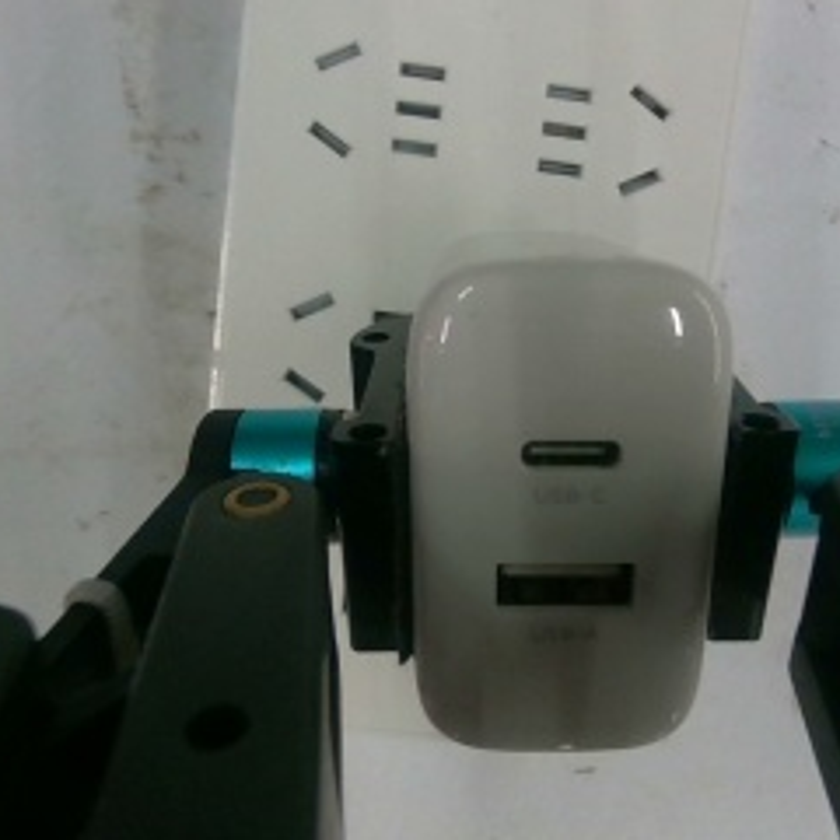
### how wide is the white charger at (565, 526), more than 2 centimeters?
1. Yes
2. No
1

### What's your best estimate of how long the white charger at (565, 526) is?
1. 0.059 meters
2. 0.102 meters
1

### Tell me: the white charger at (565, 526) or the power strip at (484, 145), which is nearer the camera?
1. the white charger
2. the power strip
1

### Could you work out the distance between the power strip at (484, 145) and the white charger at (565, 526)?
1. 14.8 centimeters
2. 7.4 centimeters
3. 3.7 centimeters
2

